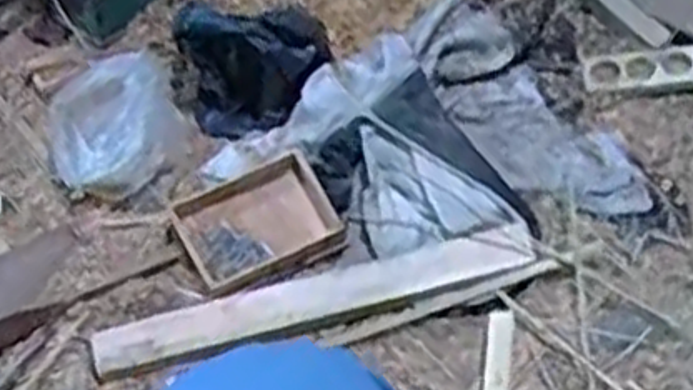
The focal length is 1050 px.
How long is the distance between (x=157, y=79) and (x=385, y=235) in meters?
0.333

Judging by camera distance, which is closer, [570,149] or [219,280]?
[219,280]

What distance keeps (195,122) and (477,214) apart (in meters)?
0.357

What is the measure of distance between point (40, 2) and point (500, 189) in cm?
64.0

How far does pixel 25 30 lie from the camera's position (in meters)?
1.370

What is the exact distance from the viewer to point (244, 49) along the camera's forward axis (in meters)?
1.182

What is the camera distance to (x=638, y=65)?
133.5 centimetres

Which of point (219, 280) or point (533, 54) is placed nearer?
point (219, 280)

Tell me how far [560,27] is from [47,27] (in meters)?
0.654

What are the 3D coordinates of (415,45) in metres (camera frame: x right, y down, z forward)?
(0.083, -0.177, 1.263)

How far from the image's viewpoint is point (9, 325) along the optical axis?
1.068m

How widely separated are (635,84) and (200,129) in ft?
1.779

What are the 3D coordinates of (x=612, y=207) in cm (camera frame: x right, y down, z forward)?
(29.5, 1.4, 116.0)

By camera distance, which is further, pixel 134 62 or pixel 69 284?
pixel 134 62

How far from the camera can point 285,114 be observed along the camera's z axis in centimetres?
121.7

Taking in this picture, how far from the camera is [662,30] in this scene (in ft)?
4.531

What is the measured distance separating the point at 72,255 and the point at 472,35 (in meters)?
0.536

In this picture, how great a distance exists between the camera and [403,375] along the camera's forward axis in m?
1.041

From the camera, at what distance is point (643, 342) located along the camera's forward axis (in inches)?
40.46

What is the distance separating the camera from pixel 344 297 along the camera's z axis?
1.086 metres

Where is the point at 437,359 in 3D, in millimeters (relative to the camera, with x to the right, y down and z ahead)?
(92, 166, 1051)
